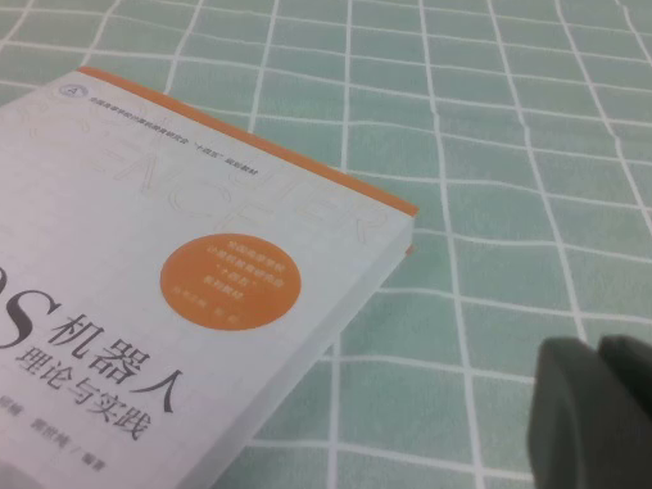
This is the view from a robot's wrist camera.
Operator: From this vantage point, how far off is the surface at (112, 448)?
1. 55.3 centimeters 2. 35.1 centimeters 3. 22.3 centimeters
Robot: 3
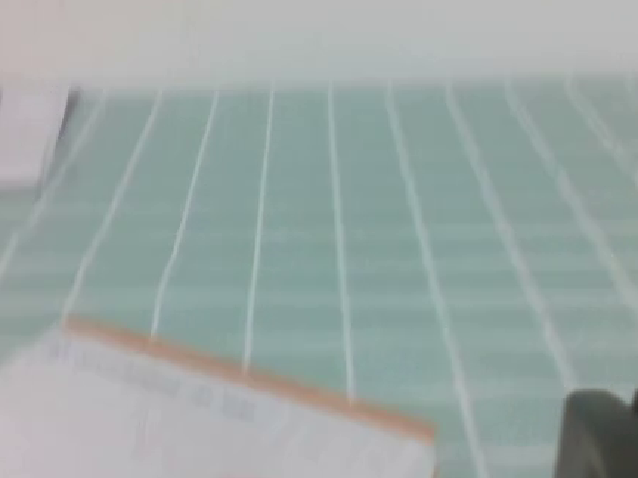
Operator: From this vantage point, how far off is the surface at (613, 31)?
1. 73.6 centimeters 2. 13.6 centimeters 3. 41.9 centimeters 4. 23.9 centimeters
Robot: 1
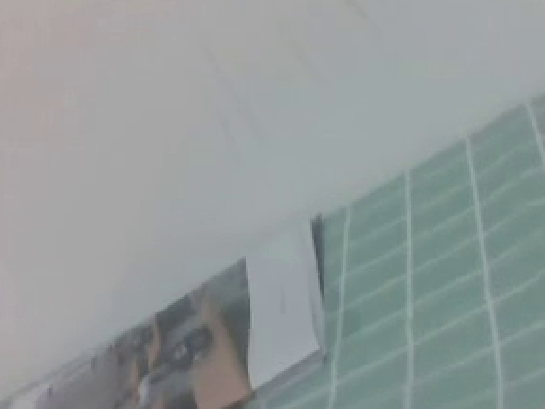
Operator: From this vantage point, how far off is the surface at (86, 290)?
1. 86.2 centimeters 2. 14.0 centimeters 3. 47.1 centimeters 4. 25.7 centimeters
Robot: 1
